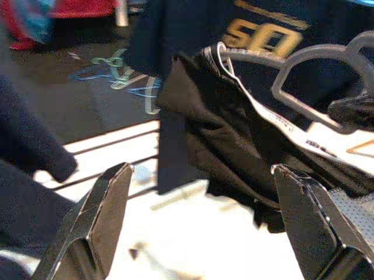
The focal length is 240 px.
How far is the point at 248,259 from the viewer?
2.740ft

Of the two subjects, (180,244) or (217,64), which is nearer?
(217,64)

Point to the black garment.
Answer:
(233,133)

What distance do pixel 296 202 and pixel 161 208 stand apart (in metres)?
0.861

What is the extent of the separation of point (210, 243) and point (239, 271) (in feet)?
0.424

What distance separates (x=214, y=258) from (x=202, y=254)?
4.2cm

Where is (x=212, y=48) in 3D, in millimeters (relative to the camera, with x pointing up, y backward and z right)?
(107, -278, 27)

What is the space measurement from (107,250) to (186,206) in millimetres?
873

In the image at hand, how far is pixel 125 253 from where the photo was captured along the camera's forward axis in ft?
2.613

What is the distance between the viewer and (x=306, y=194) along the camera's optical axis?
0.083 metres

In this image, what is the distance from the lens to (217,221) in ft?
2.968

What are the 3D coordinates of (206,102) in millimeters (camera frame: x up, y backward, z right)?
(48, -308, 23)

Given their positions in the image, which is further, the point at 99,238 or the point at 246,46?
the point at 246,46

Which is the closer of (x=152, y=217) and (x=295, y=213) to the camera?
(x=295, y=213)

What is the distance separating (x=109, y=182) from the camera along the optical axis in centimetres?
8.7

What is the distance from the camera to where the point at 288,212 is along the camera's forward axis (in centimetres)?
9.7

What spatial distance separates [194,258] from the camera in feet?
2.680

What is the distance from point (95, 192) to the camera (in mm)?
82
